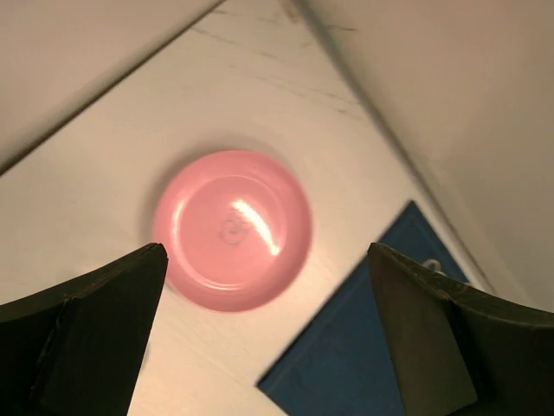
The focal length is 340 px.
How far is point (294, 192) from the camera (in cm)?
46.0
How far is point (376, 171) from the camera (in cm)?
52.1
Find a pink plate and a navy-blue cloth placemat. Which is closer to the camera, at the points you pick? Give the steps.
Pink plate: at (234, 218), depth ≈ 43.7 cm
Navy-blue cloth placemat: at (335, 372), depth ≈ 51.5 cm
Depths: 43.7 < 51.5
Closer: pink plate
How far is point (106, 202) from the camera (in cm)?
38.0
